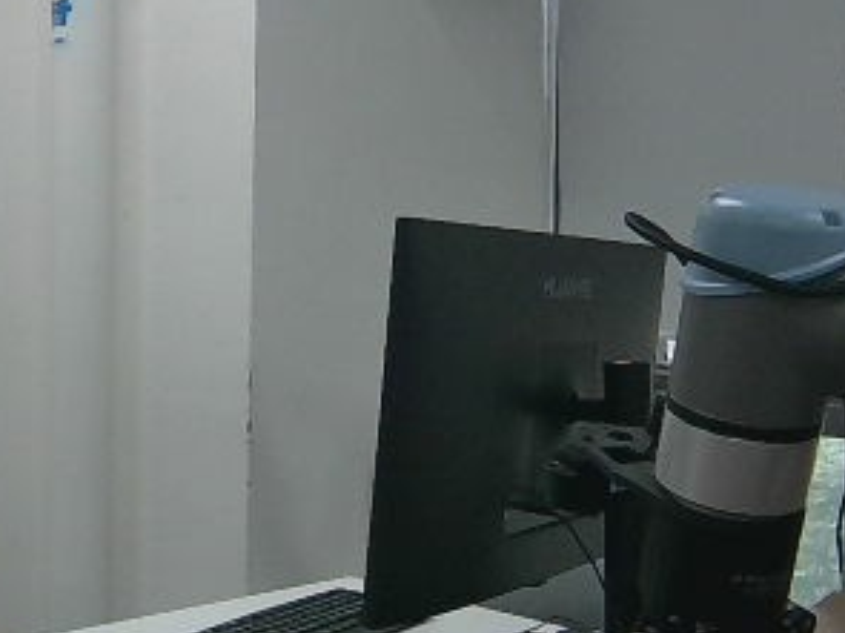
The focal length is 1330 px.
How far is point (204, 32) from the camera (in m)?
2.42
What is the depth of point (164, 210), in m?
2.49
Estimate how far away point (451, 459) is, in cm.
107.3
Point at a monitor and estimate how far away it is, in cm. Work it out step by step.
Location: (522, 333)
Opposite edges: (499, 593), (530, 234)
Apparent size = √((530 - 499)² + (593 - 234)²) = 360 px
Actual size ≈ 31.3 cm
Distance = focal length · actual size / apparent size = 1330 · 31.3 / 360 = 115.6 cm
